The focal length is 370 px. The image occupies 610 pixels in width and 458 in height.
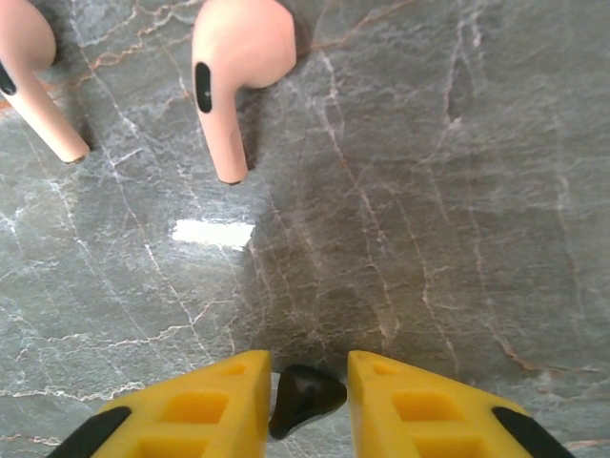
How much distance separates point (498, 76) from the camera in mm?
60

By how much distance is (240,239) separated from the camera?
83 millimetres

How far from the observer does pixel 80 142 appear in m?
0.08

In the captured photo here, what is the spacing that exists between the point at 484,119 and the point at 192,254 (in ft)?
0.22

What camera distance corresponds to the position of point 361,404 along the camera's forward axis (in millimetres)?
70

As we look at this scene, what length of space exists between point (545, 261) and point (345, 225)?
0.127 ft

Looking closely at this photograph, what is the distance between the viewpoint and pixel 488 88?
61mm

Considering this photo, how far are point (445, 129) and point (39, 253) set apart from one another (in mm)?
105

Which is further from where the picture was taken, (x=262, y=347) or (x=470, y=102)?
(x=262, y=347)

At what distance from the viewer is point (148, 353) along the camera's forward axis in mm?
105

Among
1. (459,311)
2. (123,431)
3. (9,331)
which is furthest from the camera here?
(9,331)

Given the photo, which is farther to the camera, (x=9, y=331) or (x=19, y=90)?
(x=9, y=331)

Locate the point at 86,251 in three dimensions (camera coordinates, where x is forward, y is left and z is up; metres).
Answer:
(0.095, 0.057, -0.007)

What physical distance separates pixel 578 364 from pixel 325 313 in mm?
54

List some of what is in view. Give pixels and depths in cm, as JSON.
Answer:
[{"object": "grey stone table", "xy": [429, 191], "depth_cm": 7.0}, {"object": "black earbud", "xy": [305, 399], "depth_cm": 8.5}]

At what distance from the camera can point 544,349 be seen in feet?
0.25

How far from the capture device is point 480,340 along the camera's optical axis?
0.08 metres

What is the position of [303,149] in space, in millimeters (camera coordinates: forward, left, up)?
(72, 1, 15)
